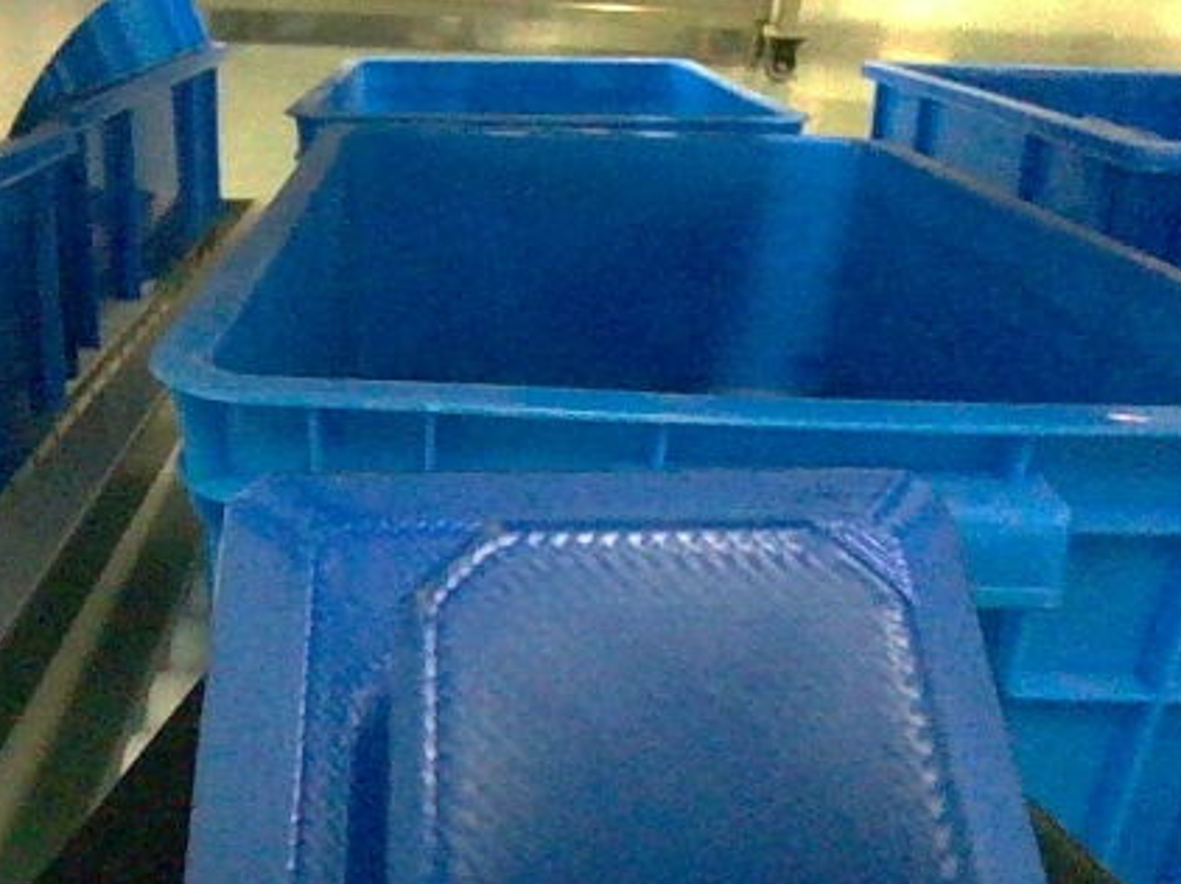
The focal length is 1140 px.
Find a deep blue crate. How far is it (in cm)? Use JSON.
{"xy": [673, 619], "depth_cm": 6.3}
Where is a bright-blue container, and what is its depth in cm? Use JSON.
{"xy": [815, 253], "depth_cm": 65.6}
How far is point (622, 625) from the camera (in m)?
0.063
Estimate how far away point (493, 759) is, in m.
0.060
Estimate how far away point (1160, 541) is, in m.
0.265
